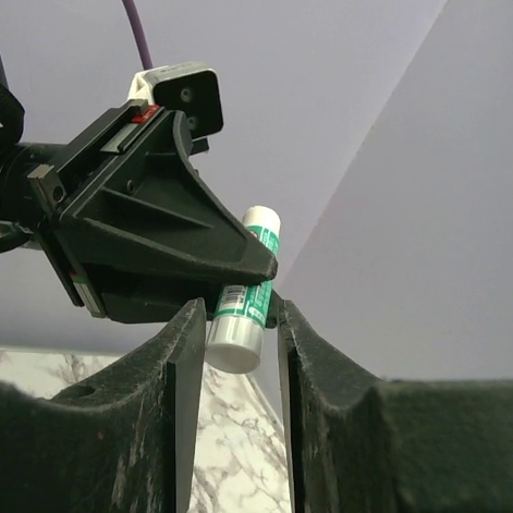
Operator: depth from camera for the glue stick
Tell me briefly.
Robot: Maybe 5.6 inches.
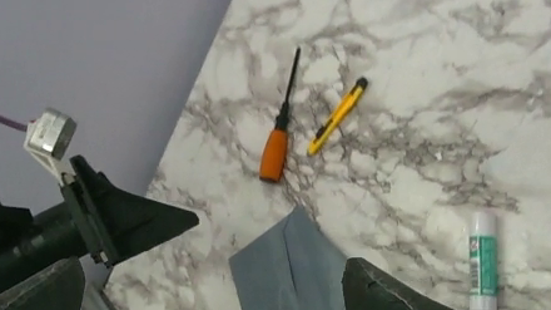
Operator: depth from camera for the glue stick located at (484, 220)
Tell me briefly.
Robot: Maybe 15.9 inches.
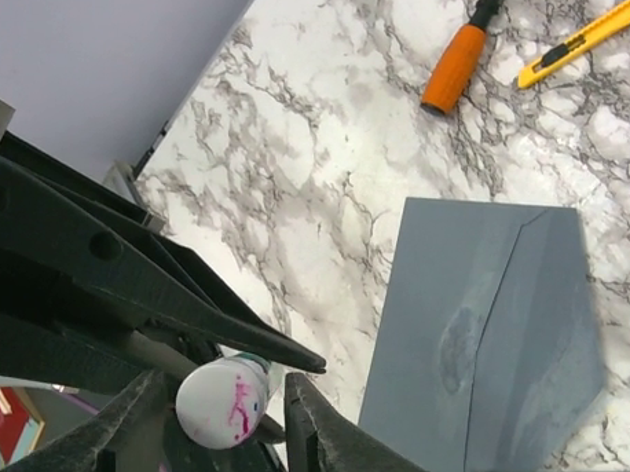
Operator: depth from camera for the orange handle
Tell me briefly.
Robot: Maybe 15.7 inches.
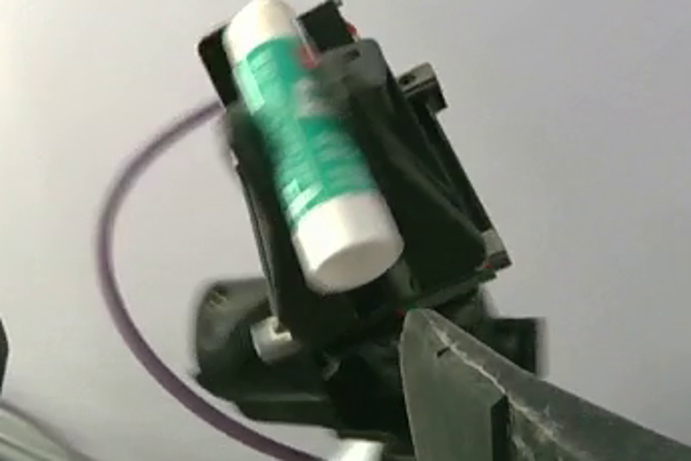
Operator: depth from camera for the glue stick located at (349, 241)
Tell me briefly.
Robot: Maybe 6.3 inches.
